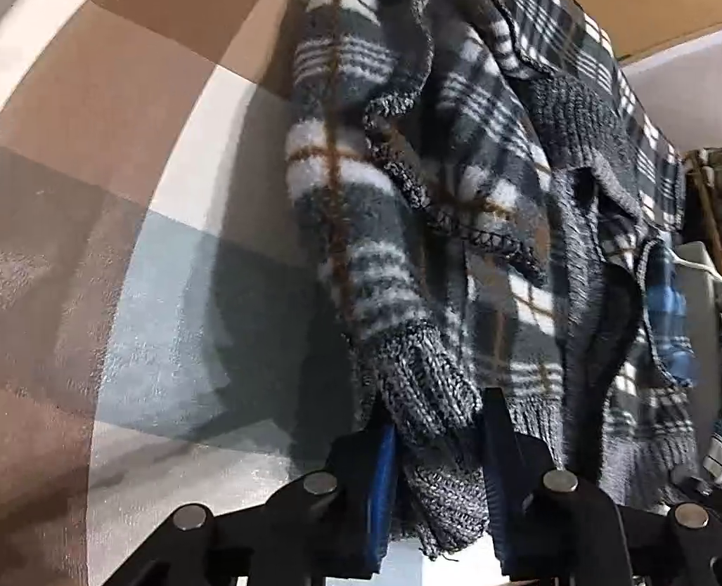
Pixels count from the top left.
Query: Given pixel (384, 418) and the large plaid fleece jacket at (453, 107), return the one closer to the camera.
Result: Pixel (384, 418)
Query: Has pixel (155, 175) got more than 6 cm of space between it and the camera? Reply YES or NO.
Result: YES
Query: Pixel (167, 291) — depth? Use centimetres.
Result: 12 cm
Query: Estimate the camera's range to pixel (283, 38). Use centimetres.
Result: 16 cm
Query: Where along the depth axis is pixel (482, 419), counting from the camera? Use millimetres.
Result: 106 mm
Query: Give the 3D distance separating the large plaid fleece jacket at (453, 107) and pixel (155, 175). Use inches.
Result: 5 in
